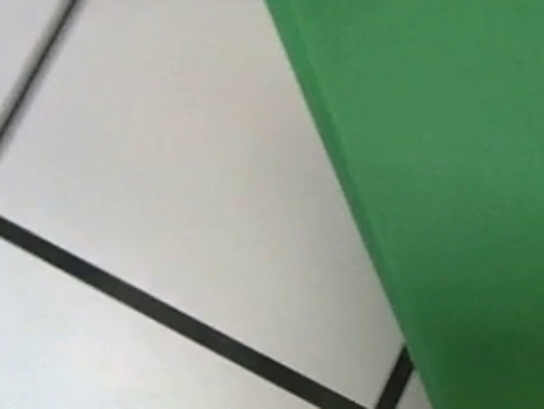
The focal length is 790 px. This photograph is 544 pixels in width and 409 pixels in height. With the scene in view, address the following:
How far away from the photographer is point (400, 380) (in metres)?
0.14

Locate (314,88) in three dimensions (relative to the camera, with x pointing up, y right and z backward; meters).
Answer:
(0.023, 0.009, -0.158)

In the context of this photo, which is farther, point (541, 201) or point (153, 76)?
point (153, 76)

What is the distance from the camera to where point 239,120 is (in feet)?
0.53

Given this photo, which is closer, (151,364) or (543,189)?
(543,189)

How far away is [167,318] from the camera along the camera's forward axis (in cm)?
15.8

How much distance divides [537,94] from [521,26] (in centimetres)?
1.4

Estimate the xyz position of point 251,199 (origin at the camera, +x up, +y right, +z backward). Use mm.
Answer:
(1, -4, -157)

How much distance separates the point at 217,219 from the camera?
0.16m

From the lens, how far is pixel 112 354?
160mm

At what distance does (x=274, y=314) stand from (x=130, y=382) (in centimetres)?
3.1

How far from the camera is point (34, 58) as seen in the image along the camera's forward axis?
179mm

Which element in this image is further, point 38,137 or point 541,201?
point 38,137

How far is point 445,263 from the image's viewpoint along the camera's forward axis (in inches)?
5.57

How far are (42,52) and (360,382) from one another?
9.9 cm

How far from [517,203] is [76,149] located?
0.09m

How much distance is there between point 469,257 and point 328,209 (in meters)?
0.03

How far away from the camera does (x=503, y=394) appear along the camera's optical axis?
5.30 inches

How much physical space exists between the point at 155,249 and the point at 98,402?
31 millimetres

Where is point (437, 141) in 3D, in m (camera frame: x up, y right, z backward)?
(0.012, 0.031, -0.145)

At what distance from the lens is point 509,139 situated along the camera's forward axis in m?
0.14
